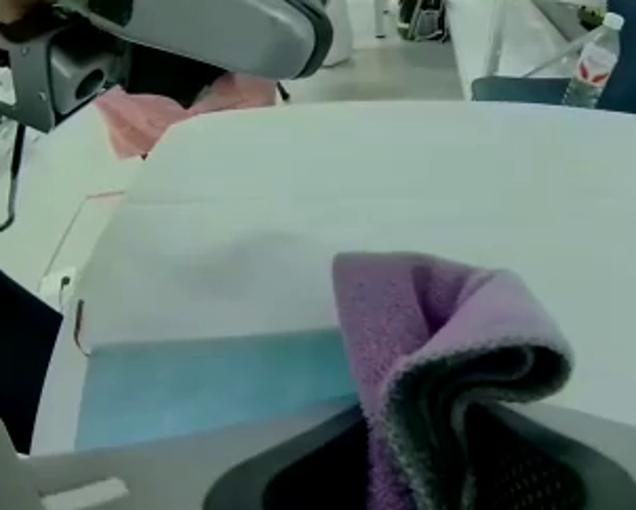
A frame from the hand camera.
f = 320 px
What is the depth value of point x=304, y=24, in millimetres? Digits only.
94
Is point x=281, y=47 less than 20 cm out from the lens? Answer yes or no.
yes
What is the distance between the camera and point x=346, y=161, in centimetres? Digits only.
20.6
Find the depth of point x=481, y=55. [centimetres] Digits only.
112.8
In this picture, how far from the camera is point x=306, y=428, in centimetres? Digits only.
8.2
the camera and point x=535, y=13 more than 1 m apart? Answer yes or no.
yes
